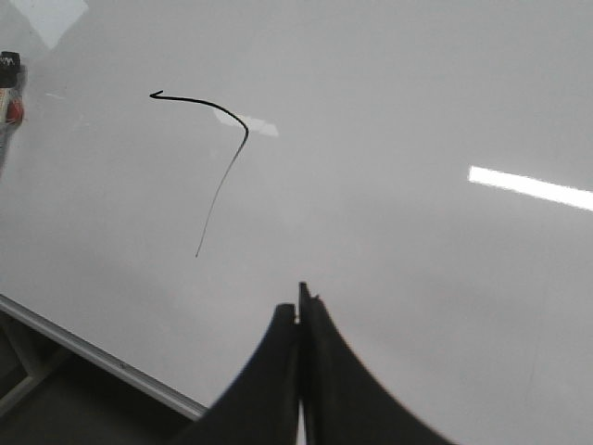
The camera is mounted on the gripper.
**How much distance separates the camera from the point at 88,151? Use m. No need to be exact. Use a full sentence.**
Measured from the camera, the point at 88,151 is 0.51 meters away.

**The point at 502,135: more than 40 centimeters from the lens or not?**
Nope

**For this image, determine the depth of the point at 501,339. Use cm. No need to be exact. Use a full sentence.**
In camera coordinates, the point at 501,339 has a depth of 33 centimeters.

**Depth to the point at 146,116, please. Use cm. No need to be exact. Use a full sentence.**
From the viewpoint of this photo, the point at 146,116 is 48 centimeters away.

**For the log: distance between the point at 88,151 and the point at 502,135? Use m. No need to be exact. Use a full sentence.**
A string stretched from the point at 88,151 to the point at 502,135 would measure 0.42 meters.

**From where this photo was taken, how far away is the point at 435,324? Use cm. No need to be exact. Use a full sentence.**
Measured from the camera, the point at 435,324 is 35 centimeters away.

